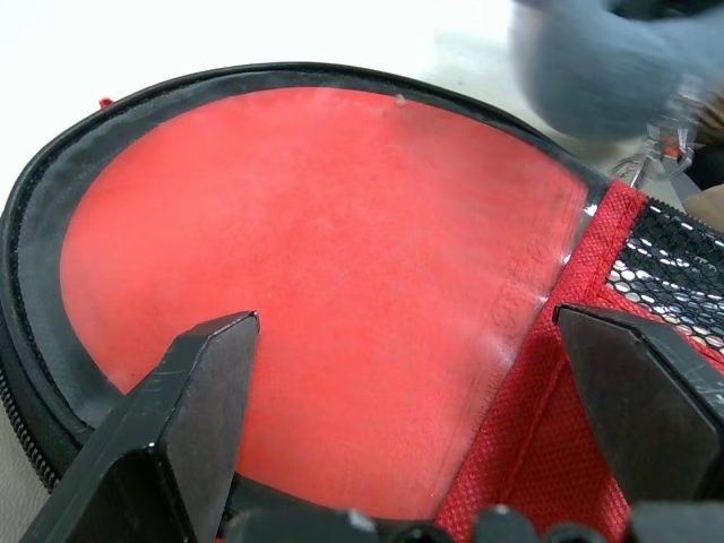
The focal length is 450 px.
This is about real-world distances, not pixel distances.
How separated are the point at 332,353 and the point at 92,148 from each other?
0.343 ft

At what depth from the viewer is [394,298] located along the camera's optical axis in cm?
12.1

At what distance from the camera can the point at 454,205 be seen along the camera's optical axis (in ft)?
0.475

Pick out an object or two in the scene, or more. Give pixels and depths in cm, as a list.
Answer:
- paddle (329, 273): 12.4 cm

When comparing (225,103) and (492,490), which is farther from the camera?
(225,103)

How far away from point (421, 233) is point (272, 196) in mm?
48

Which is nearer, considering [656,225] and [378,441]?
[378,441]

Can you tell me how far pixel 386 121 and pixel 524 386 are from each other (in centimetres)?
11.0

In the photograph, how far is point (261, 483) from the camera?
89mm

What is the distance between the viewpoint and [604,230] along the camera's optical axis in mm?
133

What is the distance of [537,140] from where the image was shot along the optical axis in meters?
0.164

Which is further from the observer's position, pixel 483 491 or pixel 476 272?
pixel 476 272

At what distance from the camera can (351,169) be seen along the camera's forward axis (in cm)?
15.2

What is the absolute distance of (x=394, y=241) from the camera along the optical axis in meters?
0.134

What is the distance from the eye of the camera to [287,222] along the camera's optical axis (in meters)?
0.134

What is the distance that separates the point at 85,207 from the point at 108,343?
1.92 inches

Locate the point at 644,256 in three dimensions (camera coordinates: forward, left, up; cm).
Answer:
(13.2, -8.5, 0.5)

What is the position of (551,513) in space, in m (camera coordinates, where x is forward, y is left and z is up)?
(0.088, -0.038, -0.048)
